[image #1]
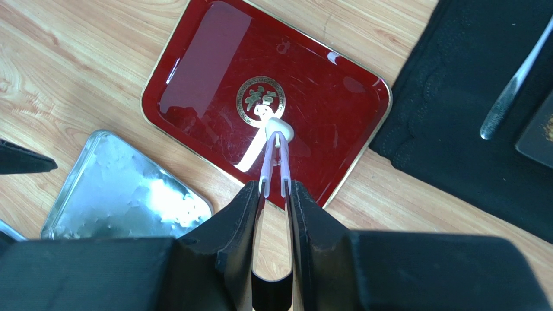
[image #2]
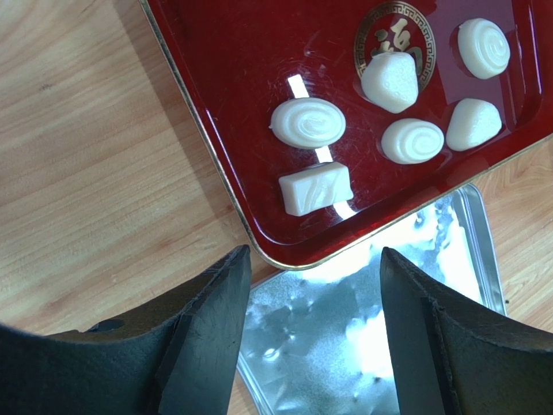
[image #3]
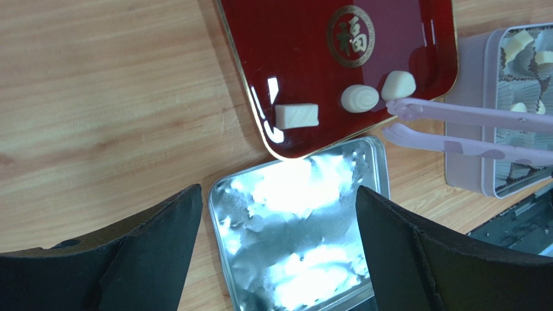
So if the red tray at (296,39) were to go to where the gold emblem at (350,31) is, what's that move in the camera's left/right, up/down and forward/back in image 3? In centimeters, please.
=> Right: 5.2 centimetres, then up: 1.6 centimetres, then forward: 2.0 centimetres.
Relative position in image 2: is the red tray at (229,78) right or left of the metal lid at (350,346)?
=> Left.
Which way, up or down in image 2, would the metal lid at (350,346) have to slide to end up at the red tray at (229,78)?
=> Up.
